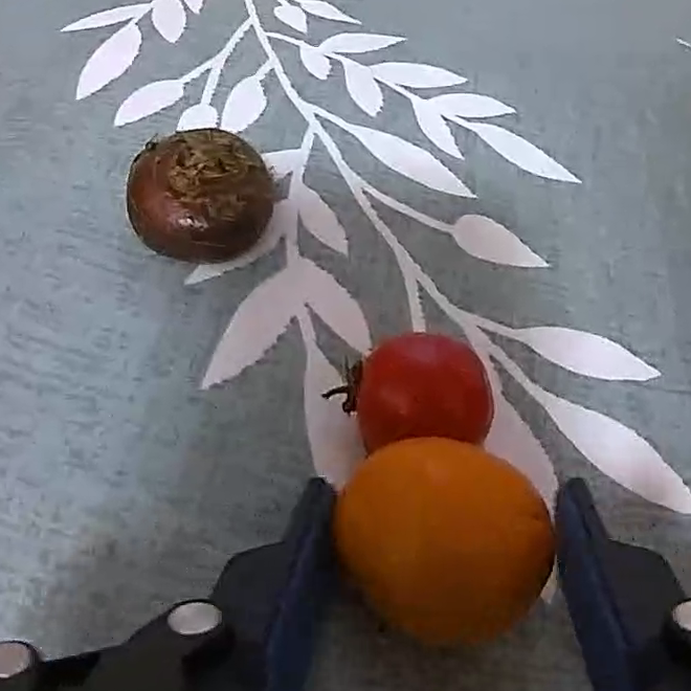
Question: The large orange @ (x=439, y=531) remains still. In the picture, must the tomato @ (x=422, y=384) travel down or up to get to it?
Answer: Down

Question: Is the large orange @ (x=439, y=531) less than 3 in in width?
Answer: Yep

